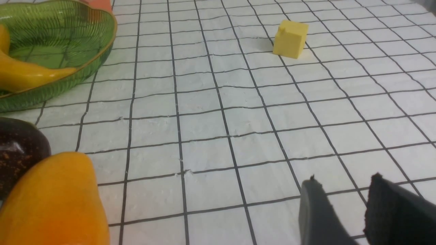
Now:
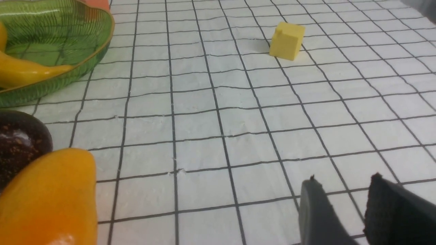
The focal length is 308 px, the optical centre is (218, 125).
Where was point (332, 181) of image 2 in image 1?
[341, 180]
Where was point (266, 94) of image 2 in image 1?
[270, 93]
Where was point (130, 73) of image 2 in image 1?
[134, 74]
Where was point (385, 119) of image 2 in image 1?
[392, 116]
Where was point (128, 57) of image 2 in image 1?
[131, 58]
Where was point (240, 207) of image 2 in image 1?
[249, 207]
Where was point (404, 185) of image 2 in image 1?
[414, 183]
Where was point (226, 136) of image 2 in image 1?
[232, 136]
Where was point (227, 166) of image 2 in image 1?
[234, 167]
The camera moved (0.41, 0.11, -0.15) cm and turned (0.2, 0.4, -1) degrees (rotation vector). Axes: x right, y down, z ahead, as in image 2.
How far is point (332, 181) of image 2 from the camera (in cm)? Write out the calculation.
Same point in image 1: (341, 180)
Lens distortion: small
Without the rotation = (341, 180) rotated by (-0.2, -0.4, 1) degrees = (338, 183)
Parallax in x = 338 − 332 = 6 px, too small to triangulate
Estimated depth ≈ 28.9 cm
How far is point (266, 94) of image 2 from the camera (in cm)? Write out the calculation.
Same point in image 1: (270, 93)
Lens distortion: small
Without the rotation = (270, 93) rotated by (-0.2, -0.4, 1) degrees = (268, 95)
Parallax in x = 268 − 266 = 2 px, too small to triangulate
Estimated depth ≈ 38.0 cm
